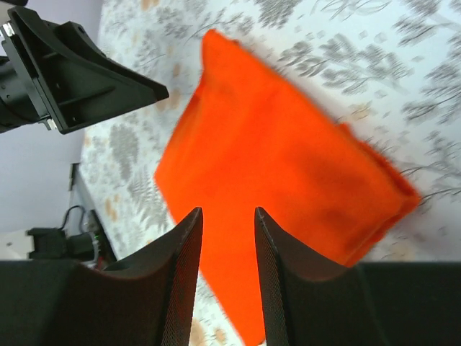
**Question:** Measure the gap from the fingertips to the orange cloth near (252, 144). Use m.
**Answer:** 0.114m from the fingertips.

